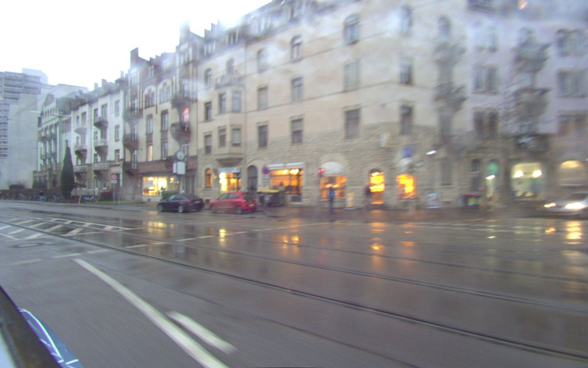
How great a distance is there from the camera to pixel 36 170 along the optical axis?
7157cm

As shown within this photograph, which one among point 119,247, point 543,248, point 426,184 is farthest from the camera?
point 119,247

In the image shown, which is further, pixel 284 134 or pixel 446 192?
pixel 284 134

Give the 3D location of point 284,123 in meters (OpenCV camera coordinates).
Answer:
(-0.42, -4.97, 26.23)

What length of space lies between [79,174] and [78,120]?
10982 millimetres

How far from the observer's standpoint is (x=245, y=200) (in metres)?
21.1

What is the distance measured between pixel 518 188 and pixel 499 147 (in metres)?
6.26

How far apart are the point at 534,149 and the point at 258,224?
76.6ft

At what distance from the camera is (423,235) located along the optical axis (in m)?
9.69

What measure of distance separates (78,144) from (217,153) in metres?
36.9

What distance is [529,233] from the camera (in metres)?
10.1

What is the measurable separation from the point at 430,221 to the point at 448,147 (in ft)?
31.0

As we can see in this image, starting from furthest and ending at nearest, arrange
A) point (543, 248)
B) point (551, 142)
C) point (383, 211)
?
point (551, 142)
point (383, 211)
point (543, 248)

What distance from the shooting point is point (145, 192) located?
40144 millimetres

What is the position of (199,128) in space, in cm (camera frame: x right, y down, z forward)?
(-970, -578, 3311)

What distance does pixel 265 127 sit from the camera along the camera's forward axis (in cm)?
2790

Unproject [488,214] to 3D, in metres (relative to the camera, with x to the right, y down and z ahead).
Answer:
(11.78, 1.79, 18.08)

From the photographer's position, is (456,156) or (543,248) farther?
(456,156)

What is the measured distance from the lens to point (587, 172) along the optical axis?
24.3 m

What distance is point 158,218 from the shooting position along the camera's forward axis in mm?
18201

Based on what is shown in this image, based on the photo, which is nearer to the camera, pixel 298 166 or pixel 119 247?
pixel 298 166

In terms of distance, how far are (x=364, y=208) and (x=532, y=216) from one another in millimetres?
9443

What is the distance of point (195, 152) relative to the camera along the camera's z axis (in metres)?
33.4
